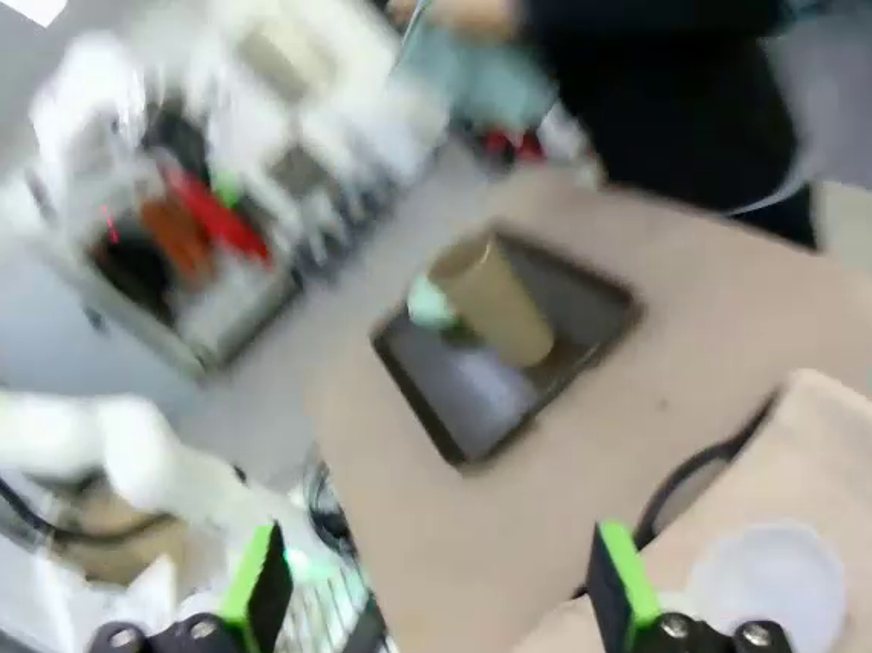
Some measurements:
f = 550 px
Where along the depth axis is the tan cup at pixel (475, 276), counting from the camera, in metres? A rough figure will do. 0.55m
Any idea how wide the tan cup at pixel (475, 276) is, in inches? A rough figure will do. 3in
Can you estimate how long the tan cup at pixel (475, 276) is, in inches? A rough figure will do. 6in
